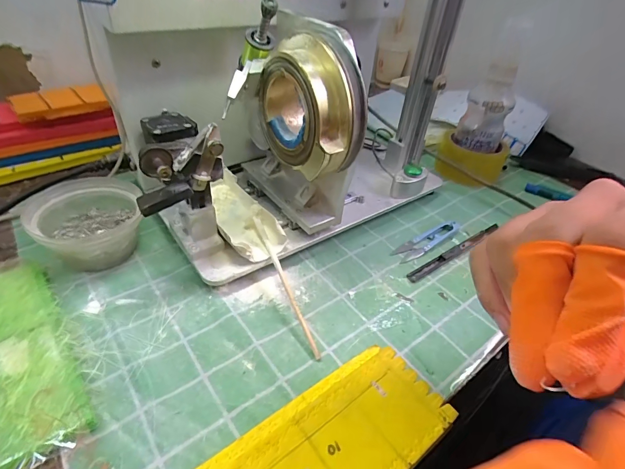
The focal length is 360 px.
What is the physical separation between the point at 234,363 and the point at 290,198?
183 mm

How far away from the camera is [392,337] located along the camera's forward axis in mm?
322

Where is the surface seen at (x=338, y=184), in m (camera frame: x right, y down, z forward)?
(0.026, -0.050, 0.354)

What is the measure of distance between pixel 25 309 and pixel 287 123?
27.5 centimetres

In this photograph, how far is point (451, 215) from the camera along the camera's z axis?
0.480 meters

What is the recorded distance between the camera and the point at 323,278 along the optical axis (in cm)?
36.8

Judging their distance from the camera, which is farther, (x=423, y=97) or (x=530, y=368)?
(x=423, y=97)

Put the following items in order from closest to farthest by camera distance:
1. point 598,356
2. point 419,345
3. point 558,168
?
point 598,356, point 419,345, point 558,168

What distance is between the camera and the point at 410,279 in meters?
0.378

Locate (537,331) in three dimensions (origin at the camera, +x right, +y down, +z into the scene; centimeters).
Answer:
(8.5, 3.7, 13.7)

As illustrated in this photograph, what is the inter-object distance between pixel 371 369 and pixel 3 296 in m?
0.308

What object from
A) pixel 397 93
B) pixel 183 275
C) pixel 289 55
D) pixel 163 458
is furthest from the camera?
pixel 397 93

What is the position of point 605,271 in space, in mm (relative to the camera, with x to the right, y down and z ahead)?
(103, 13, 127)

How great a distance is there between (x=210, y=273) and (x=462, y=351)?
0.237 metres

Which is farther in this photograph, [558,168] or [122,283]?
[558,168]

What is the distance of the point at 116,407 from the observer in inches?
10.05

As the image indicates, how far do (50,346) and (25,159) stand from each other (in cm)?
30.8

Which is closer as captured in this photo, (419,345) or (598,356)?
(598,356)

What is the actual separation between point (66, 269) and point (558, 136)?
0.766 m

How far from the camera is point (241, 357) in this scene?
294mm

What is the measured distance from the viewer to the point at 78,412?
0.785ft

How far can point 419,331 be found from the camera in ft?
1.078

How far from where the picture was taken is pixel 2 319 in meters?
0.286
